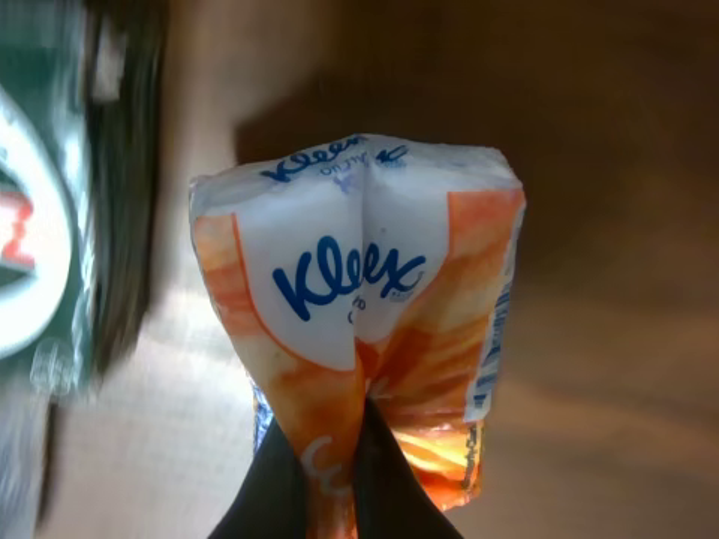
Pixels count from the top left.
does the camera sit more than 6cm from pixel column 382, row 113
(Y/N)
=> Y
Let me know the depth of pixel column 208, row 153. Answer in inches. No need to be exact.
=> around 4in
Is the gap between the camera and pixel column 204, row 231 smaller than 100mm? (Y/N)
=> Y
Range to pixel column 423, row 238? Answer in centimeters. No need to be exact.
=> around 7cm
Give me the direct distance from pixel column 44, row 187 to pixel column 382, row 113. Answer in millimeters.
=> around 57mm
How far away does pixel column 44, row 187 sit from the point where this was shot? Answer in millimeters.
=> around 68mm
